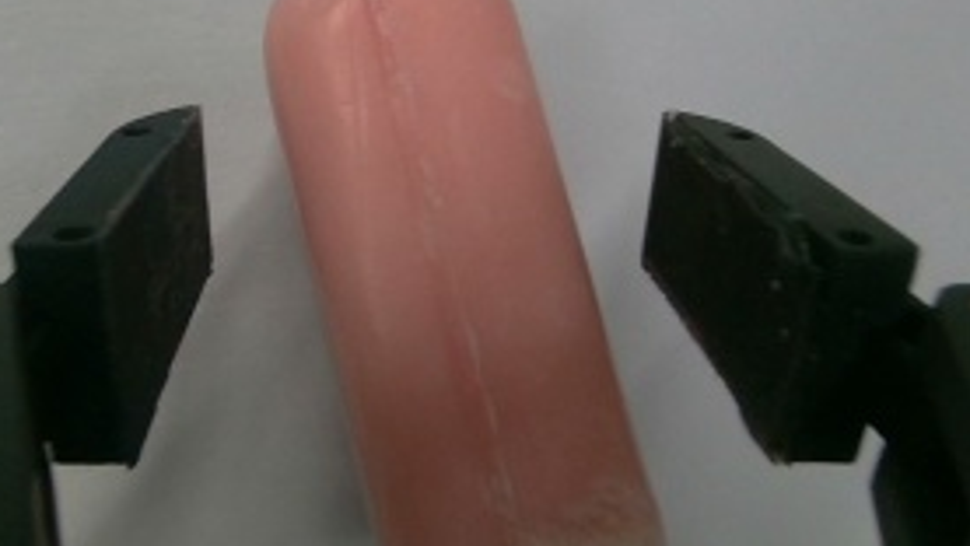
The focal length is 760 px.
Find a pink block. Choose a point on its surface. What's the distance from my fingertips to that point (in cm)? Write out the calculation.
Where the fingertips would meet: at (415, 149), depth ~ 10.8 cm
Pink block: at (513, 505), depth ~ 7.6 cm
Ahead = object depth - fingertip depth = 7.6 - 10.8 = -3.2 cm
Right of the fingertips ~ 0.8 cm
Down from the fingertips ~ 3.7 cm
Total distance = sqrt(ahead**2 + right**2 + down**2) = sqrt((-3.2)**2 + 0.8**2 + 3.7**2) = 5.0 cm
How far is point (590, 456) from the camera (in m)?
0.077
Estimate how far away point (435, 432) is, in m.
0.077
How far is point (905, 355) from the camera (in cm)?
7.1
